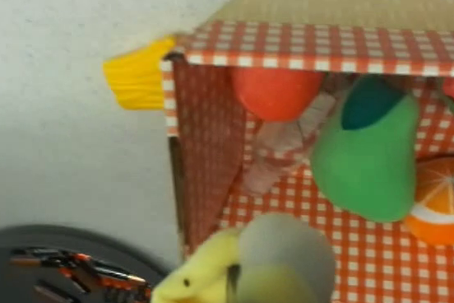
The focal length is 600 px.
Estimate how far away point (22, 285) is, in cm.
59.3
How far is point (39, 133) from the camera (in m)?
0.456
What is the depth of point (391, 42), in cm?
26.2
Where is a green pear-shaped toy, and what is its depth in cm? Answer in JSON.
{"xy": [364, 169], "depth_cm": 32.3}
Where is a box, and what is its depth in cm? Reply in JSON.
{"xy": [415, 37], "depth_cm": 26.7}
